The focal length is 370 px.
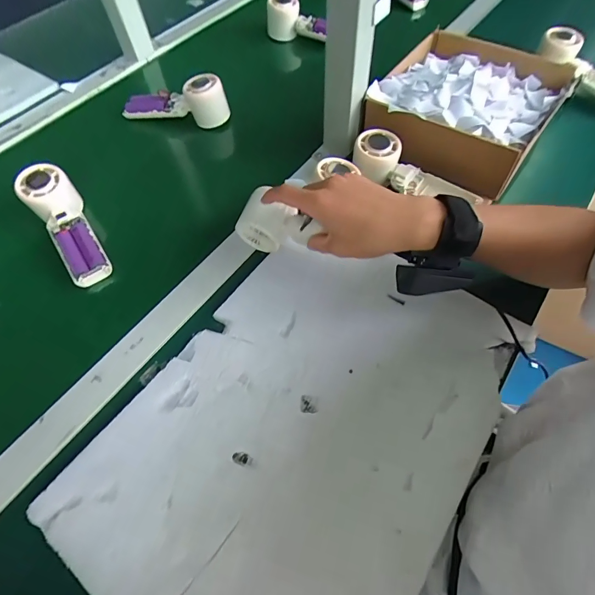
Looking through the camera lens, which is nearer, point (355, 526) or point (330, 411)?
point (355, 526)

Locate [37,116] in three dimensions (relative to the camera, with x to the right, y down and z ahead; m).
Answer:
(-0.412, -0.288, 0.595)

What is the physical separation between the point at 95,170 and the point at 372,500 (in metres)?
0.671

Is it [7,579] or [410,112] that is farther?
[410,112]

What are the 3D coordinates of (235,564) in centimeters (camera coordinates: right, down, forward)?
(-4.8, 20.4, 28.6)

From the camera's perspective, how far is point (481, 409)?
0.334 meters

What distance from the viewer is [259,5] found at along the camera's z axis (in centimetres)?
65.2

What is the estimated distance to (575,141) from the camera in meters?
0.595

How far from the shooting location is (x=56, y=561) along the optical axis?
0.291 m

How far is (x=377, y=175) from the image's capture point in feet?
1.559

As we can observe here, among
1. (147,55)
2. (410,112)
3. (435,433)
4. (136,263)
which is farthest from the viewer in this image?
(136,263)

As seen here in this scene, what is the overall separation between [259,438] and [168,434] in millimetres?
82

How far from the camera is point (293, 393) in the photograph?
13.92 inches

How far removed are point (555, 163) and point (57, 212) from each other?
2.496ft

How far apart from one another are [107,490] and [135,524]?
3.7 cm

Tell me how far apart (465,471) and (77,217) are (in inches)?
19.42

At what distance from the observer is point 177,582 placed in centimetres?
28.0

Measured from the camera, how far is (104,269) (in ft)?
1.427

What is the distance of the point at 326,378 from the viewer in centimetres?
36.2

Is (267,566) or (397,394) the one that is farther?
(397,394)

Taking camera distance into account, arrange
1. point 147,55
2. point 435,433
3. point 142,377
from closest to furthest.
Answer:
1. point 435,433
2. point 142,377
3. point 147,55

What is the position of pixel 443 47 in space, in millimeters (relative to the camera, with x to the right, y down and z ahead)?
(225, -386, 579)

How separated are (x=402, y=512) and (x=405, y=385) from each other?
0.348 ft
